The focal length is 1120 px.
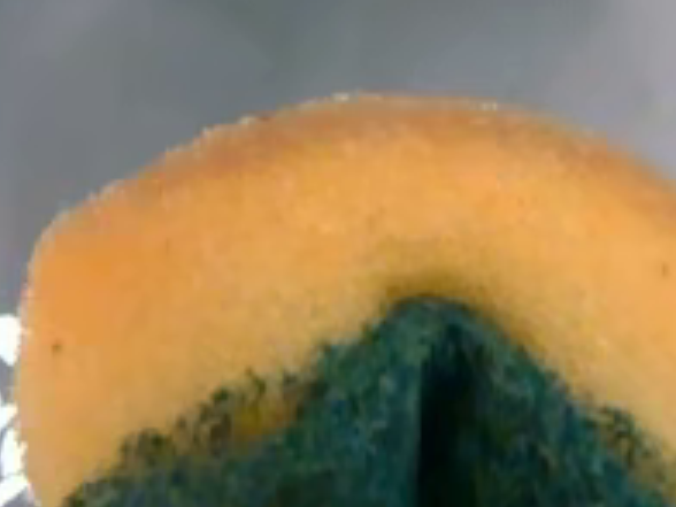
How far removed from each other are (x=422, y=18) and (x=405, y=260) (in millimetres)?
165

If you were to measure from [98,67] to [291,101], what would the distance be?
4.1 centimetres

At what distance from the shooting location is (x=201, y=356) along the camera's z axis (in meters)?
0.084

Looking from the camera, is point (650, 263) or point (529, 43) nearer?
point (650, 263)

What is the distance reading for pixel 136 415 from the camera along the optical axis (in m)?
0.085

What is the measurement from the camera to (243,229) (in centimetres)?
8.6

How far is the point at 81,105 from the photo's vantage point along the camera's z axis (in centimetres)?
23.8

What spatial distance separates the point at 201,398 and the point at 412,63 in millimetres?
170

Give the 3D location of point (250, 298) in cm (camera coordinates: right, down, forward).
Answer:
(-0.6, 0.3, 8.4)

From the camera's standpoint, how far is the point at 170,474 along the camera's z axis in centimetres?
8.2

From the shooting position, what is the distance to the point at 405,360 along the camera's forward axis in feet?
0.261

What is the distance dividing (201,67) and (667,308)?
0.555 ft

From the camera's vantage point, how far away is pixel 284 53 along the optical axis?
0.239m

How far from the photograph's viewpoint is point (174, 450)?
0.271ft

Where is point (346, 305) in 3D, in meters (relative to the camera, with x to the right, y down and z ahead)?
(0.001, 0.004, 0.083)

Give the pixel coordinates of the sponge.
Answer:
(422, 419)

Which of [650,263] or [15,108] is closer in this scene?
[650,263]
